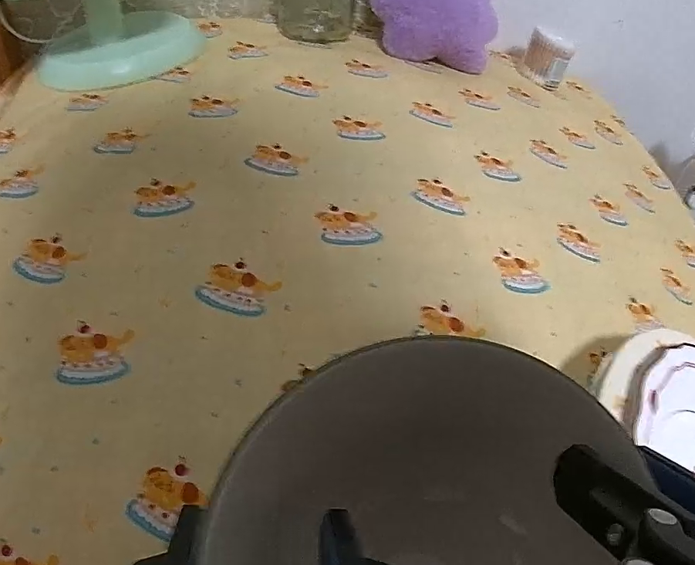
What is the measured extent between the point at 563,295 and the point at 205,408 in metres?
0.236

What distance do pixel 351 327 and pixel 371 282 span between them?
3.3 cm

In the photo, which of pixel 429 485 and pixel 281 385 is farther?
pixel 281 385

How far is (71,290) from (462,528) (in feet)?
0.727

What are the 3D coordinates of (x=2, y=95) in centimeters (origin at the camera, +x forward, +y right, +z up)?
(42.2, -37.9, 25.2)

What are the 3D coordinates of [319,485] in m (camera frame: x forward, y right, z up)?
(0.121, -0.007, -0.055)

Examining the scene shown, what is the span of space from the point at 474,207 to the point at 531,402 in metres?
0.221

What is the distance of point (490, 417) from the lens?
0.134 meters

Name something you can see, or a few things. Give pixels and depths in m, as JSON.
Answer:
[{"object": "yellow-clothed table", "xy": [255, 183], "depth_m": 0.301}, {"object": "large grey bowl", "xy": [417, 476], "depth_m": 0.138}]

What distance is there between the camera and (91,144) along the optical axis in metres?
0.307

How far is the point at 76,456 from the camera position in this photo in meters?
0.173

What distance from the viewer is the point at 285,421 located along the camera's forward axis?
0.108m

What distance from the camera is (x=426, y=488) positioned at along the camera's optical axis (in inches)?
5.46

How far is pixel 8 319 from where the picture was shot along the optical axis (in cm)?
20.6

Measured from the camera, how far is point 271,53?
0.433 meters

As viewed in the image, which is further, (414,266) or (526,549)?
(414,266)

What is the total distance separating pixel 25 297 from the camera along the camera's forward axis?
0.217m

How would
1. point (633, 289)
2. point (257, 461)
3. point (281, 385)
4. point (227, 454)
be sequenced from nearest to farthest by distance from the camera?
1. point (257, 461)
2. point (227, 454)
3. point (281, 385)
4. point (633, 289)
